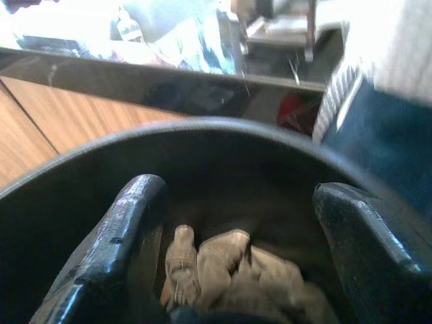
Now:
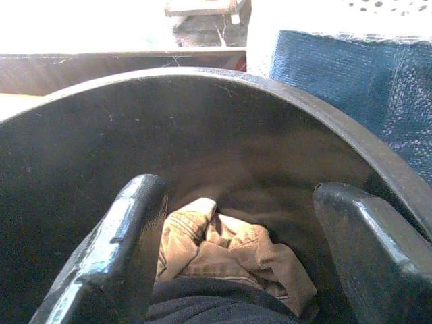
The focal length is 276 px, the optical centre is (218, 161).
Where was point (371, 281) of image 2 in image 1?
on the gripper
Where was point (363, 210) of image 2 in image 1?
on the gripper
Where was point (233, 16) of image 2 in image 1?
[306, 52]
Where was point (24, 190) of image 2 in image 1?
hidden
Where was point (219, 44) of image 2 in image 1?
[292, 79]
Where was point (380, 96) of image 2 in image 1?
out of view
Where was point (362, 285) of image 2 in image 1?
on the gripper
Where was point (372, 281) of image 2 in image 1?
on the gripper
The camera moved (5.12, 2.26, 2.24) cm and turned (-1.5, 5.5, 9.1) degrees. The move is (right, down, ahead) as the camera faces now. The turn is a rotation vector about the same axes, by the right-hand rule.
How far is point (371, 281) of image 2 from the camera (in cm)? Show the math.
In image 1: it moves with the camera, so can't triangulate
Estimated depth: about 6.8 cm
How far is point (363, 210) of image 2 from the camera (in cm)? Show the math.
In image 1: it moves with the camera, so can't triangulate
Estimated depth: about 7.5 cm
